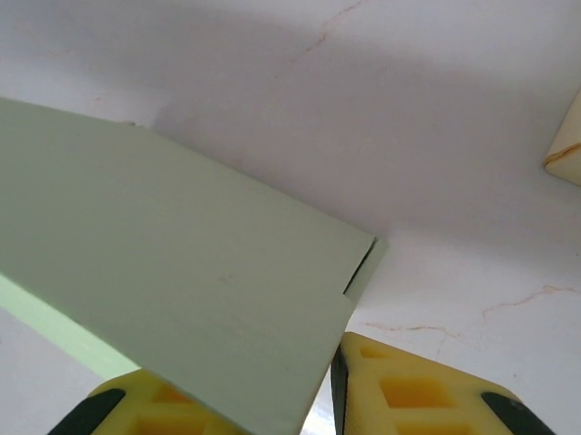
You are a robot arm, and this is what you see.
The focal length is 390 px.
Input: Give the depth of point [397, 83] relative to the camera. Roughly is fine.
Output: 0.19 m
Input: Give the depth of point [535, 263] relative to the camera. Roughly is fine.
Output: 0.17 m
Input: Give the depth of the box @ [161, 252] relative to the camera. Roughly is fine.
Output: 0.10 m
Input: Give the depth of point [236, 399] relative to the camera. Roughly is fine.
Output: 0.06 m
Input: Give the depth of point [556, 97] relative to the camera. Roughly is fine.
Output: 0.17 m
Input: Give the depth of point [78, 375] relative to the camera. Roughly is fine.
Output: 0.23 m
